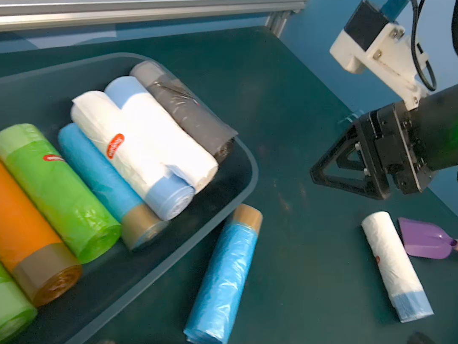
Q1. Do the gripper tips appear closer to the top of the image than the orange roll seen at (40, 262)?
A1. No.

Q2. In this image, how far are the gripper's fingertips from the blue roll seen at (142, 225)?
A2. About 220 millimetres.

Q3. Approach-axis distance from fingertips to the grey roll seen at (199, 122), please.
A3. About 260 millimetres.

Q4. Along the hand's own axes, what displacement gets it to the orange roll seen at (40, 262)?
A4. 178 millimetres left, 73 millimetres down, 119 millimetres forward.

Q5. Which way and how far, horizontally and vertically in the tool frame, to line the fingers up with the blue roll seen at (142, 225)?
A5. 114 millimetres left, 77 millimetres down.

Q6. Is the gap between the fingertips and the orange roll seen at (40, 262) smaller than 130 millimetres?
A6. No.

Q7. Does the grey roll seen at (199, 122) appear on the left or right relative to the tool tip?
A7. Left.

